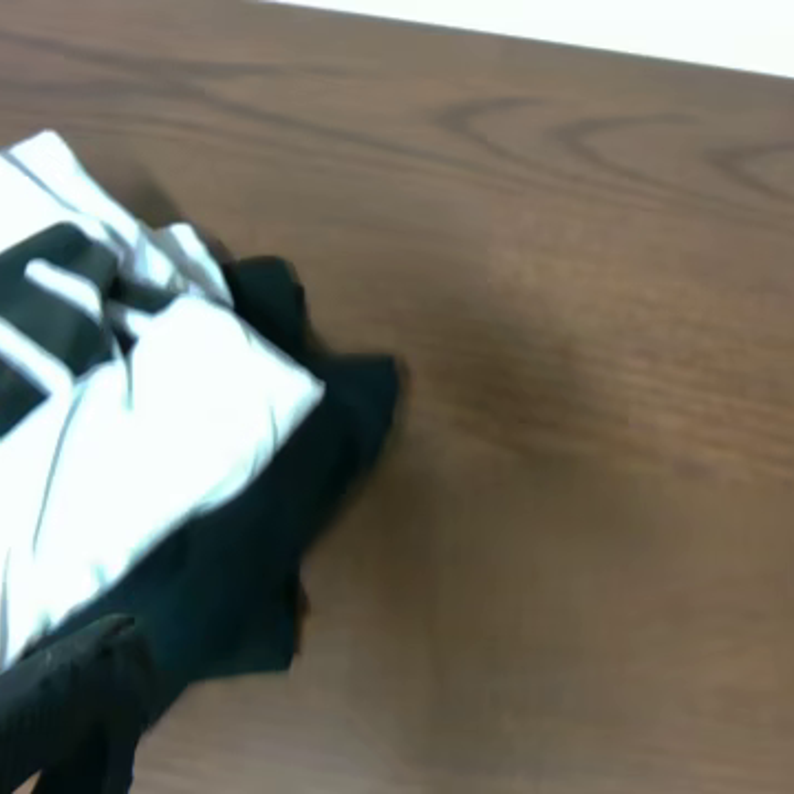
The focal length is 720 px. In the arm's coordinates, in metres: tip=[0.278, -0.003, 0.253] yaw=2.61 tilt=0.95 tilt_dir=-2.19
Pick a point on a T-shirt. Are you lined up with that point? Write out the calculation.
T-shirt: pixel (38, 400)
Spot straight below the gripper: (419, 737)
Error right in the image ≈ -0.132 m
Error up in the image ≈ 0.089 m
Image right, in the arm's axes = (cos(yaw), sin(yaw)) = (cos(2.61), sin(2.61)) = (-0.862, 0.507)
Image up, in the arm's axes = (-sin(yaw), cos(yaw)) = (-0.507, -0.862)
Move = error right × image right + error up × image up = -0.132 × (-0.862, 0.507) + 0.089 × (-0.507, -0.862) = (0.069, -0.144) m
New position = tip + move = (0.278, -0.003) + (0.069, -0.144) = (0.347, -0.147) m
Length of the move = √(0.069² + (-0.144)²) = 0.160 m
Lined up (within 0.02 m)? 0.160 ≥ 0.02, so no
